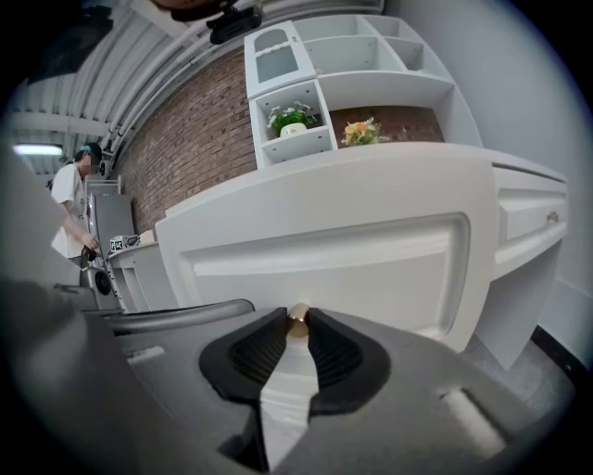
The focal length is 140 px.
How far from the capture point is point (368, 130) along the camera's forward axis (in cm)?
40.0

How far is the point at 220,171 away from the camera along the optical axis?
849 mm

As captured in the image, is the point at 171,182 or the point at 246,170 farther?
the point at 171,182

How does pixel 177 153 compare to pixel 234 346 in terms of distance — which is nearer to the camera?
pixel 234 346

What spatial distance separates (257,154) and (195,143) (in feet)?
2.897

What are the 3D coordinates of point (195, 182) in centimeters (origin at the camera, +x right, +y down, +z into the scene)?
(-78.8, -43.8, 90.5)

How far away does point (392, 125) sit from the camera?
587 mm

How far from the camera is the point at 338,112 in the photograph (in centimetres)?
62.5

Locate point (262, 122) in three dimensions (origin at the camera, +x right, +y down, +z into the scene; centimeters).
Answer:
(-14.7, -48.9, 48.3)

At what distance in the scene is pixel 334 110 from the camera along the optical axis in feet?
2.052

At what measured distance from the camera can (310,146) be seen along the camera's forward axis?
51.8 centimetres

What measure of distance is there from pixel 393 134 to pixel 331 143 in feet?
1.754

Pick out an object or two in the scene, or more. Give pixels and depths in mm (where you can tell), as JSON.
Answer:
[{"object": "small brass knob", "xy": [297, 321], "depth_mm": 100}, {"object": "person", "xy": [71, 209]}]

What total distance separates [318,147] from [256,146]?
263mm

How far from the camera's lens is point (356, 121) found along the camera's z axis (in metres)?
0.623

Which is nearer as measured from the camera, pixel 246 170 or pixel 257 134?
pixel 257 134

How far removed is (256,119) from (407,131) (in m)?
0.833

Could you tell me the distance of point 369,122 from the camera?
0.409m
